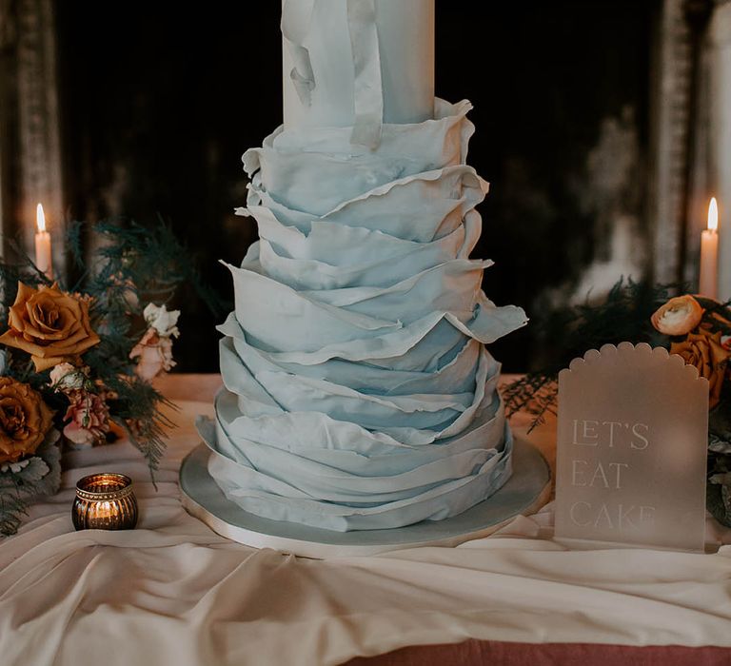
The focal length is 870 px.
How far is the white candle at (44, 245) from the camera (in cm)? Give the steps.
Endpoints: (41, 203), (44, 274)
Actual span ≈ 10.4 cm
Span in pixels = √((44 − 41)² + (274 − 203)²) = 71 px
Depth = focal length × actual span ÷ span in pixels = 870 × 10.4 ÷ 71 = 127.4 cm
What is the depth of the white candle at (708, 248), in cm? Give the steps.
Endpoints: (711, 198), (707, 297)
Actual span ≈ 14.9 cm
Span in pixels = √((711 − 707)² + (297 − 198)²) = 99 px
Depth = focal length × actual span ÷ span in pixels = 870 × 14.9 ÷ 99 = 130.9 cm
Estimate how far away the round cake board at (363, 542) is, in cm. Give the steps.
Endpoints: (184, 503), (548, 493)
Actual span ≈ 37.7 cm
Span in pixels = √((548 − 184)² + (503 − 493)²) = 364 px
Depth = focal length × actual span ÷ span in pixels = 870 × 37.7 ÷ 364 = 90.1 cm
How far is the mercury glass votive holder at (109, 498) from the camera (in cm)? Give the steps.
Endpoints: (72, 506), (138, 505)
Actual span ≈ 6.8 cm
Span in pixels = √((138 − 72)² + (506 − 505)²) = 66 px
Depth = focal length × actual span ÷ span in pixels = 870 × 6.8 ÷ 66 = 89.6 cm
